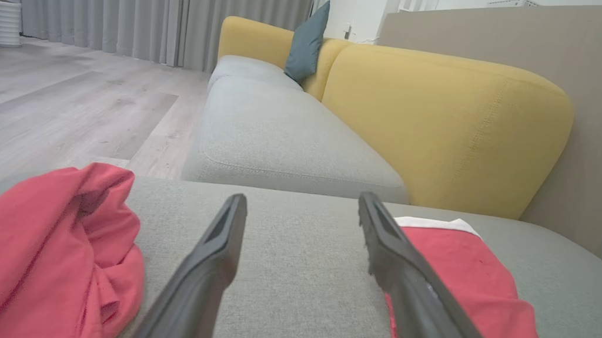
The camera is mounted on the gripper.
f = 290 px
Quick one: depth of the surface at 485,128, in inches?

about 25.5 inches

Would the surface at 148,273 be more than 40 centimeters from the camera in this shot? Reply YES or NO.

NO

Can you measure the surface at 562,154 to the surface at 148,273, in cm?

about 96.7 centimeters

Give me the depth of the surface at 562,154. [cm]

about 73.4 centimeters

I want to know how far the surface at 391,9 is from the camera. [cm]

about 174.1 centimeters

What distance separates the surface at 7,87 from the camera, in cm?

about 155.2 centimeters

